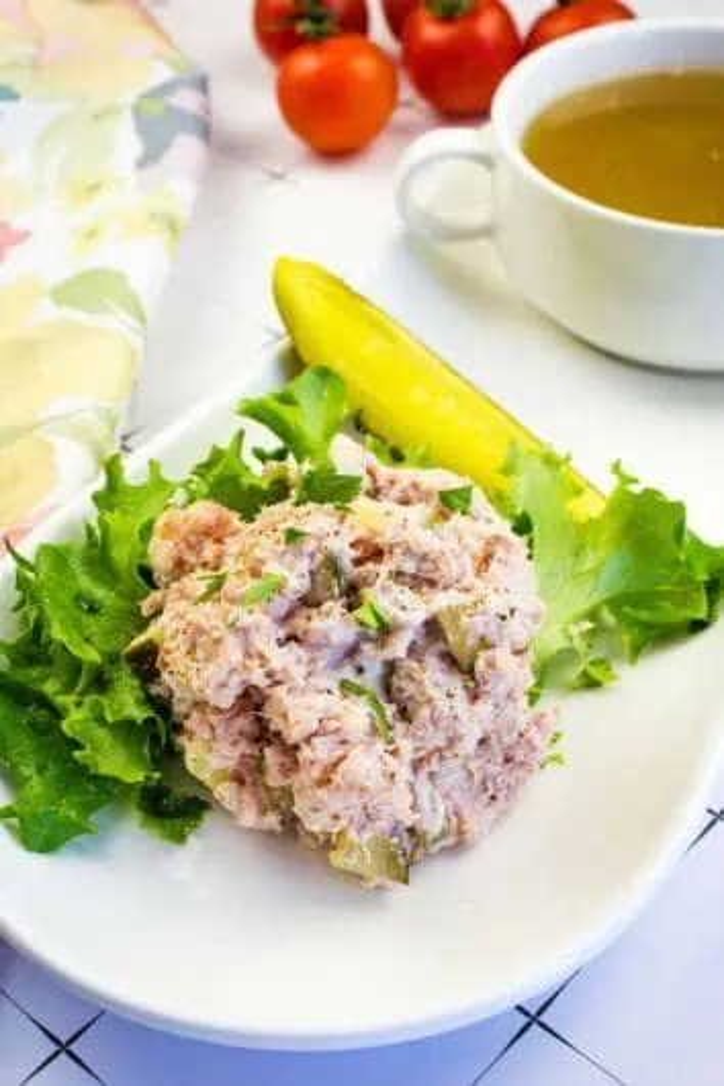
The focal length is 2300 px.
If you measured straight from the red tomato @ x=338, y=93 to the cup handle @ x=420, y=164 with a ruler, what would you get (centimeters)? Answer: Roughly 9.6 cm.
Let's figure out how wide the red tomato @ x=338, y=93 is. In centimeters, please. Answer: Roughly 4.0 cm.
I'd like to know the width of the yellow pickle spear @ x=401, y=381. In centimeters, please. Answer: Roughly 2.5 cm.
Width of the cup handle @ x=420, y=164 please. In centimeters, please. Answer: Roughly 3.2 cm.
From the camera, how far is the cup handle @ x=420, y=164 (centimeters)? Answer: Roughly 65.7 cm.
